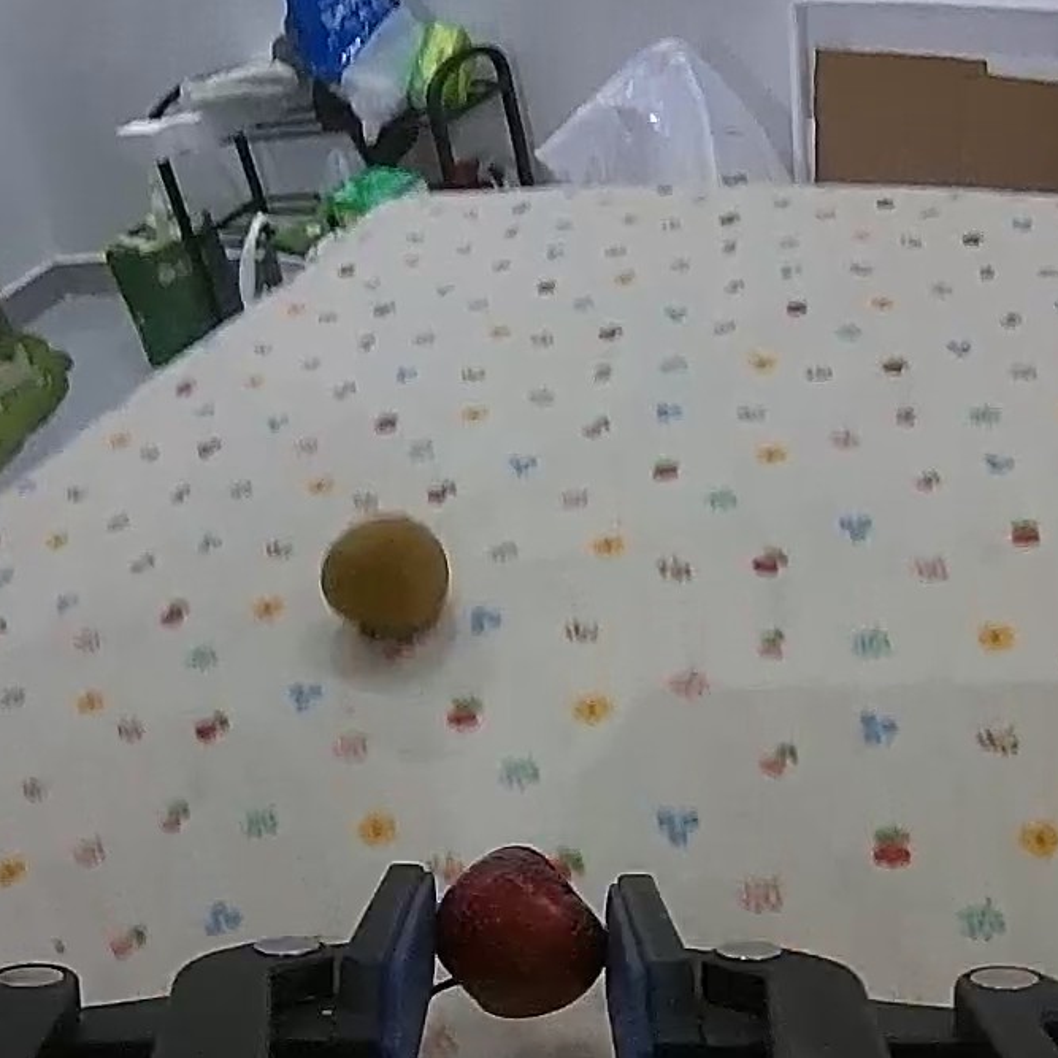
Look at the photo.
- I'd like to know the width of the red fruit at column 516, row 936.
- about 1.8 cm
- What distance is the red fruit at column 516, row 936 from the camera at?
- about 12.5 cm
